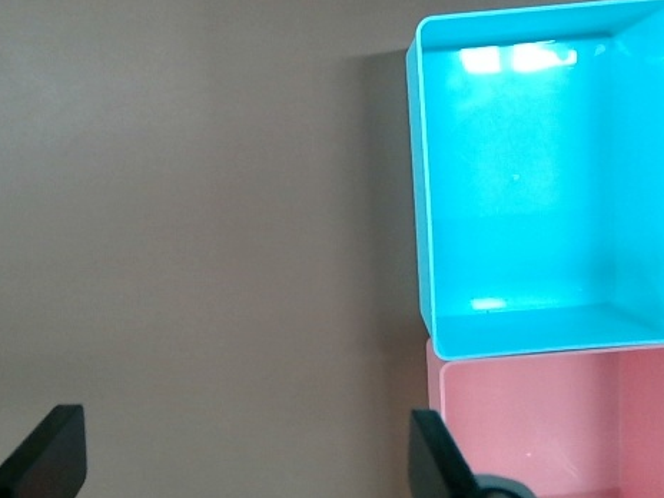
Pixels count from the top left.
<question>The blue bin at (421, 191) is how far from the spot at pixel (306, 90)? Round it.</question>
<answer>Approximately 16 cm</answer>
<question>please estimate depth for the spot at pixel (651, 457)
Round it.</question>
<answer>Approximately 63 cm</answer>
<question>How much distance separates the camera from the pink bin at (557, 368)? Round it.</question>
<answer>Approximately 65 cm</answer>
